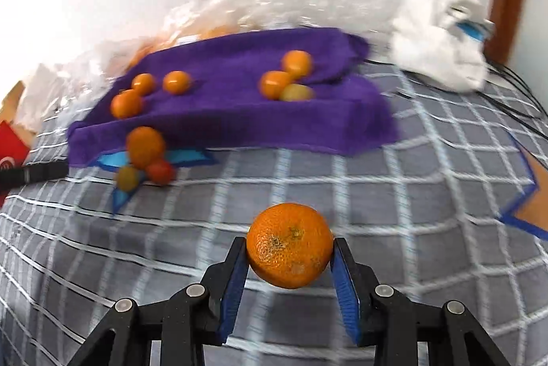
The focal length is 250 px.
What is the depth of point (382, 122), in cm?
18.6
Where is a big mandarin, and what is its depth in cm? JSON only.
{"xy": [290, 240], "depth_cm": 10.2}
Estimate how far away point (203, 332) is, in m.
0.063
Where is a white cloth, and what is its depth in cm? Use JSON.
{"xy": [438, 36], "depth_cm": 20.4}
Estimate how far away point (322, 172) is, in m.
0.181
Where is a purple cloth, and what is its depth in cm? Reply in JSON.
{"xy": [224, 110], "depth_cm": 18.7}
